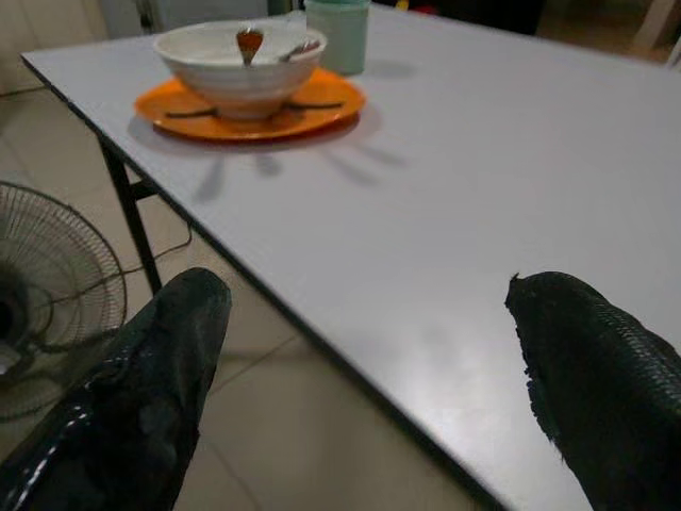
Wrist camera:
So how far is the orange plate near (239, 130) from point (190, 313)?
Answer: 33.1 cm.
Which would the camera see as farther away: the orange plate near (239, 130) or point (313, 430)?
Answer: Point (313, 430).
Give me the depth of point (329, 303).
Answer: 23.9 cm.
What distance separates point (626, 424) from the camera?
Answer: 6.3 cm.
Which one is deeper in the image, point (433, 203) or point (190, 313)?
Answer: Point (433, 203).
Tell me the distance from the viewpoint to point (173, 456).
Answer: 6.8 cm.
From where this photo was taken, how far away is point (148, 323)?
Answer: 7.1 cm.
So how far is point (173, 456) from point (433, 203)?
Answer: 27.3 cm.
